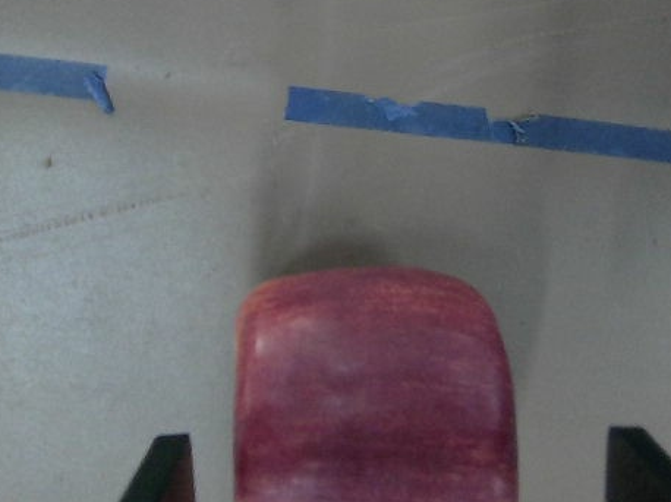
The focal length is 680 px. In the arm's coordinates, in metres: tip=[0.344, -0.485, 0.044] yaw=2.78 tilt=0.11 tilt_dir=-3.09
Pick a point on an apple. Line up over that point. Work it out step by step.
Apple: pixel (375, 438)
Going straight down, the gripper lands at: (394, 445)
Error right in the picture ~ -0.007 m
Error up in the picture ~ 0.009 m
Picture right, in the arm's axes = (cos(yaw), sin(yaw)) = (cos(2.78), sin(2.78)) = (-0.935, 0.354)
Picture up, in the arm's axes = (-sin(yaw), cos(yaw)) = (-0.354, -0.935)
Move = error right * picture right + error up * picture up = -0.007 * (-0.935, 0.354) + 0.009 * (-0.354, -0.935) = (0.003, -0.011) m
New position = tip + move = (0.344, -0.485) + (0.003, -0.011) = (0.347, -0.496) m
Length of the move = sqrt(0.003**2 + (-0.011)**2) = 0.011 m
Lined up to begin with (within 0.02 m)? 0.011 < 0.02, so yes
